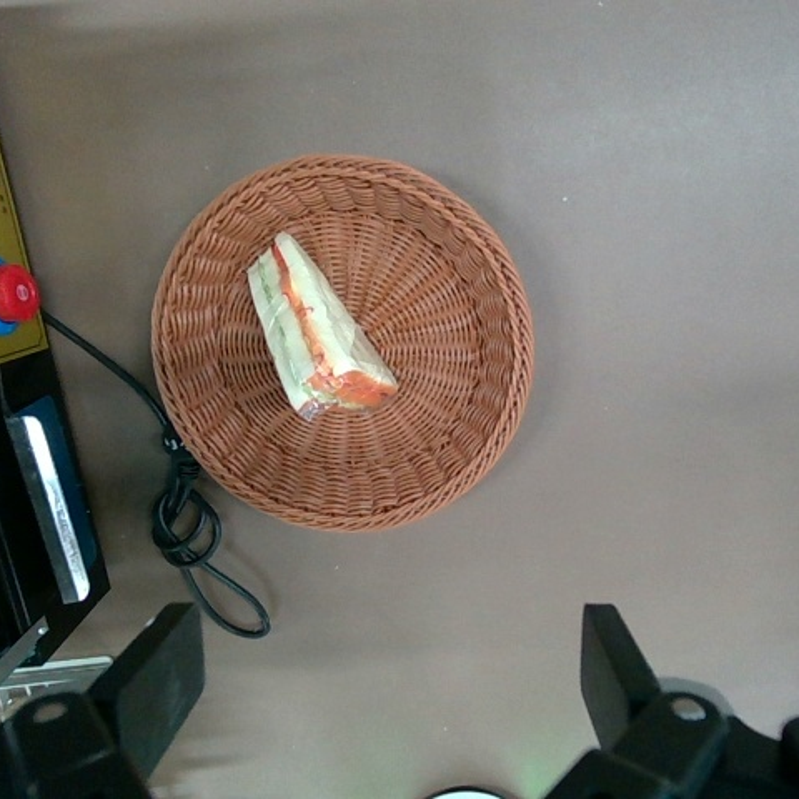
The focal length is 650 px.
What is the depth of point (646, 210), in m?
0.521
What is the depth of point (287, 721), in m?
0.652
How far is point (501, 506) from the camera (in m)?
0.590
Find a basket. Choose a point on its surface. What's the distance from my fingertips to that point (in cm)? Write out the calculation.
Where the fingertips would meet: at (397, 615), depth ≈ 16.3 cm
Basket: at (448, 358), depth ≈ 53.8 cm
Ahead = object depth − fingertip depth = 53.8 − 16.3 = 37.5 cm
Right of the fingertips ≈ 1.5 cm
Down from the fingertips ≈ -9.3 cm
Distance = √(ahead² + right² + down²) = √(37.5² + 1.5² + (-9.3)²) = 38.7 cm
